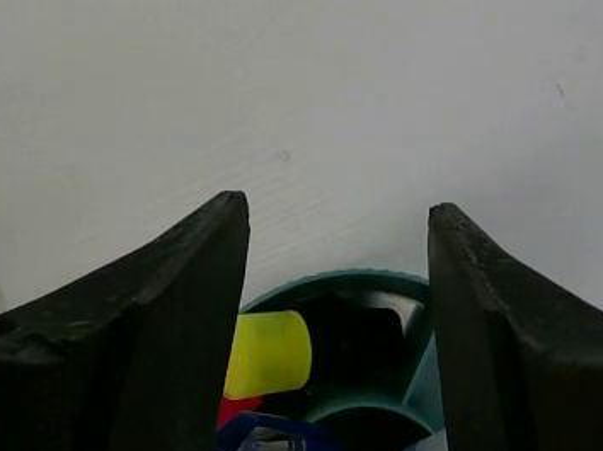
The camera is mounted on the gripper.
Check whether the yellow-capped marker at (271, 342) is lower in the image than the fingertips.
Yes.
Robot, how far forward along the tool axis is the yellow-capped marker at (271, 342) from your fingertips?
Still 0.2 in.
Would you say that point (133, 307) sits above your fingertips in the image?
No.
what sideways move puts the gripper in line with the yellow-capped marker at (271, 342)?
0.9 in to the left or so.
